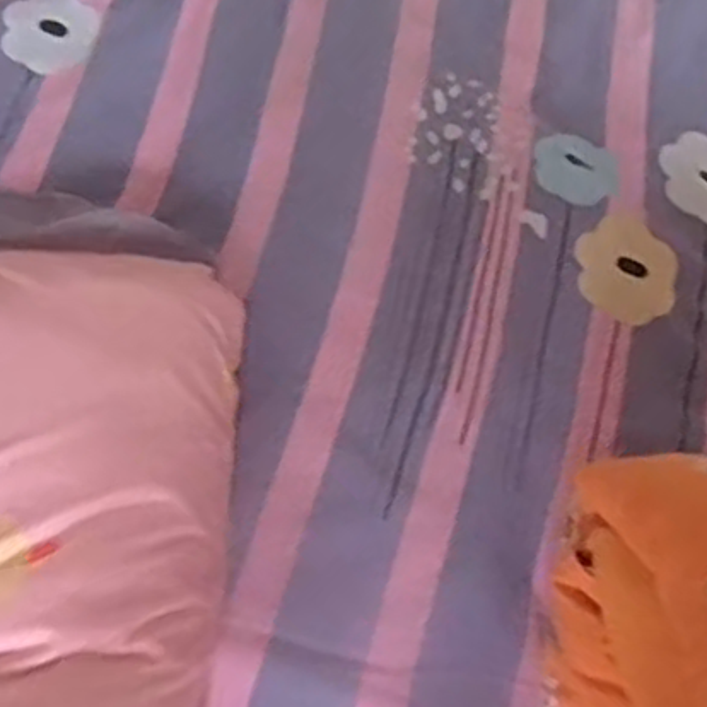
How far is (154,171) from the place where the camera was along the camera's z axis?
0.77m

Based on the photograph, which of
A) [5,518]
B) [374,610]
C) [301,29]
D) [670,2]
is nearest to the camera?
[5,518]

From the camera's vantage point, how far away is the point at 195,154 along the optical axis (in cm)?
77.9

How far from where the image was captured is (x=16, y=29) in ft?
2.66

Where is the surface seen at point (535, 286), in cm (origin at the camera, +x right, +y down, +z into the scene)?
(13.7, -5.2, 81.6)

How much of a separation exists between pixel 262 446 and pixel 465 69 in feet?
1.27

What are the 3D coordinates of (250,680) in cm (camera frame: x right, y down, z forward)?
(-6.8, 21.3, 64.2)

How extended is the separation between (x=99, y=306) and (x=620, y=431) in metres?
0.40

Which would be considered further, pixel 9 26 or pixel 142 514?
pixel 9 26

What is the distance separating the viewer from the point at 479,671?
0.68 m

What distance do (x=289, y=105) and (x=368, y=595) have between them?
38.6 cm

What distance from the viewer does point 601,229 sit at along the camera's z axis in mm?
842

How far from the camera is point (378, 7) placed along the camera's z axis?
880mm

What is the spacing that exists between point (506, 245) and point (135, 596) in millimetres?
415

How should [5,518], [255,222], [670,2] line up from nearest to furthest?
[5,518] < [255,222] < [670,2]

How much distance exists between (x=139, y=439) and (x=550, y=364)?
33.6 cm

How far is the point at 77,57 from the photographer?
82.0 centimetres

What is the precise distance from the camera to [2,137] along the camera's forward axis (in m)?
0.77

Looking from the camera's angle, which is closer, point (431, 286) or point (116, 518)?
point (116, 518)

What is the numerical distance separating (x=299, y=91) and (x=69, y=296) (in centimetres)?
27.9

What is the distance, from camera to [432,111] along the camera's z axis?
0.86 meters

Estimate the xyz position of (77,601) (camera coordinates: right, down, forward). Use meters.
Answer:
(-0.159, 0.144, 0.556)

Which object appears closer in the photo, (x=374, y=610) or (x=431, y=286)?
(x=374, y=610)
